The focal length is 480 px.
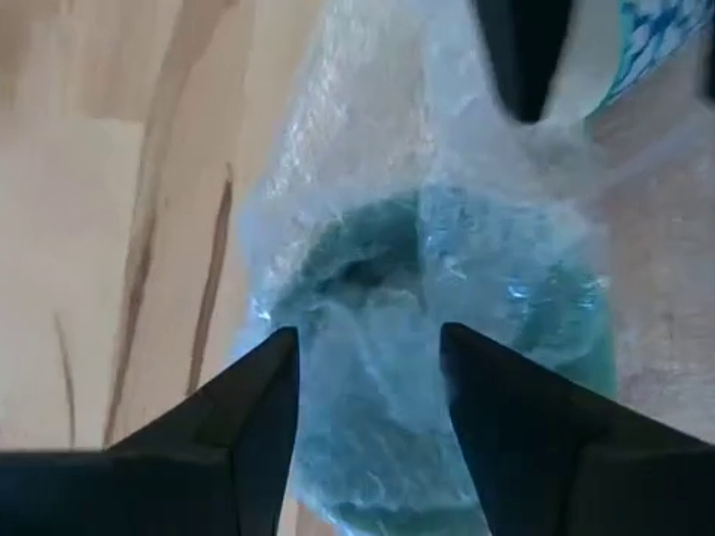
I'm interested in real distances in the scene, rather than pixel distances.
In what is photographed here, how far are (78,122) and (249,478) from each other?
20.1cm

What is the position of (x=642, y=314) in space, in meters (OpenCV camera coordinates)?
(0.127, 0.021, 0.220)

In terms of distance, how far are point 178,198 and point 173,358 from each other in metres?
0.07

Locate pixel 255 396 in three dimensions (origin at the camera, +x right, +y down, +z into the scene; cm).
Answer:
(-1.5, 1.8, 6.9)

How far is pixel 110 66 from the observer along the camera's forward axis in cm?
20.6

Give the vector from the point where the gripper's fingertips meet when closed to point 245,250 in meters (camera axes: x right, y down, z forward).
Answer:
(-0.053, -0.026, 0.097)

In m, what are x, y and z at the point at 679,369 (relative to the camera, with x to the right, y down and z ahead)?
(0.143, 0.045, 0.221)

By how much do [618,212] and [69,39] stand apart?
25.7 cm

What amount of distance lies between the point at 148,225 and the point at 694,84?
25.5 cm

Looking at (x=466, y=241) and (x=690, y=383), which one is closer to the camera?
(x=466, y=241)

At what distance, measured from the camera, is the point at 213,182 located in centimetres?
20.7

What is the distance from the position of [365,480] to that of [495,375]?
0.135ft

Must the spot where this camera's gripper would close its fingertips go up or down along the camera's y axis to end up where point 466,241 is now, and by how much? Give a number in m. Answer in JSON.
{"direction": "up", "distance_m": 0.025}

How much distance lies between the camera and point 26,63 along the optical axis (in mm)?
204

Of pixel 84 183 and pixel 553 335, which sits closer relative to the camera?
pixel 553 335

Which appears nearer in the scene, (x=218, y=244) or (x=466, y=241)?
(x=466, y=241)

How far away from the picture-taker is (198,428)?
0.06m

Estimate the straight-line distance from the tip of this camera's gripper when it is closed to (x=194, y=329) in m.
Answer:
0.12

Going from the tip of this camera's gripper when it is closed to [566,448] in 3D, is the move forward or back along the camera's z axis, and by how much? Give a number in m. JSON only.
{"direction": "back", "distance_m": 0.048}

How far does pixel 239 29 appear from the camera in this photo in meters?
0.21

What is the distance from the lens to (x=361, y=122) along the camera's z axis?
215 mm

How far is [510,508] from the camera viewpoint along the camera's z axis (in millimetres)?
76

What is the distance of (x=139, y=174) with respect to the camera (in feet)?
0.67

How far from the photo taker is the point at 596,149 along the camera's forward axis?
0.732ft

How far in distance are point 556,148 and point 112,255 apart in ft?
0.66
